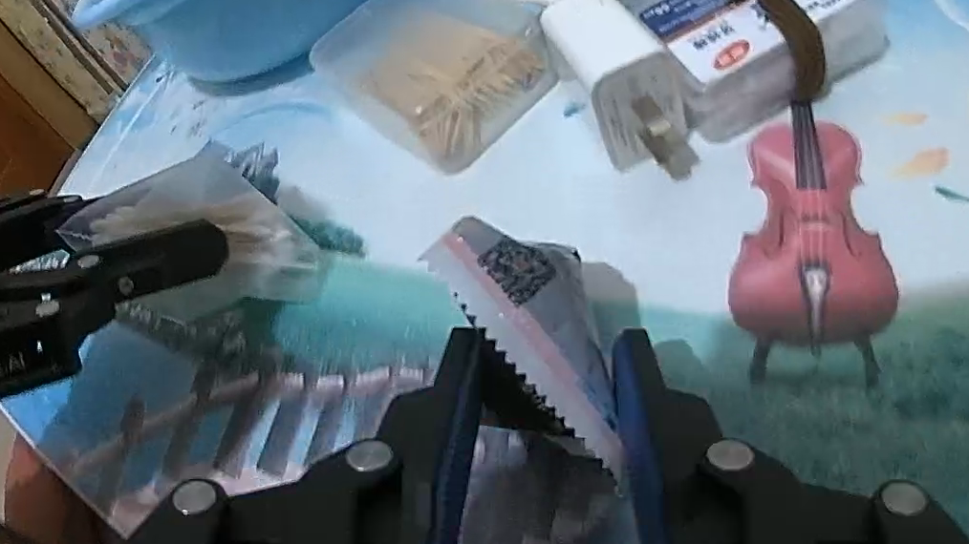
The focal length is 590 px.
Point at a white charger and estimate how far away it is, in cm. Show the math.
Location: (633, 83)
Endpoints: (590, 105), (674, 61)
Apparent size = √((674 - 590)² + (105 - 61)²) = 95 px
Physical size ≈ 2.6 cm
Depth = focal length · physical size / apparent size = 590 · 2.6 / 95 = 16.1 cm
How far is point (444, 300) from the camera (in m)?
0.166
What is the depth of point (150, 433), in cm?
16.4
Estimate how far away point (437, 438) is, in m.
0.082
